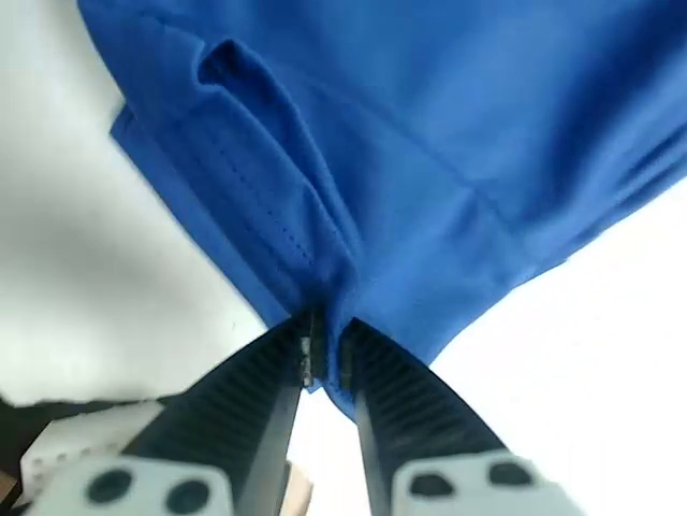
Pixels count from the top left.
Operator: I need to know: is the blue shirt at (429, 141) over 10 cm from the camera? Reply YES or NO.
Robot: YES
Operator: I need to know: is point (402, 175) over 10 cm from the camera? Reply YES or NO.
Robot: YES
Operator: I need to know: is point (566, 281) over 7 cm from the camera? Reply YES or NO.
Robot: YES
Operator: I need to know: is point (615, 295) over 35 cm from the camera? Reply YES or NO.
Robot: NO
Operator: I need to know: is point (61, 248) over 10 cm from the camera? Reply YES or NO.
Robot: YES
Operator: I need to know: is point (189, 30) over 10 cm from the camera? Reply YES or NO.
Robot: YES
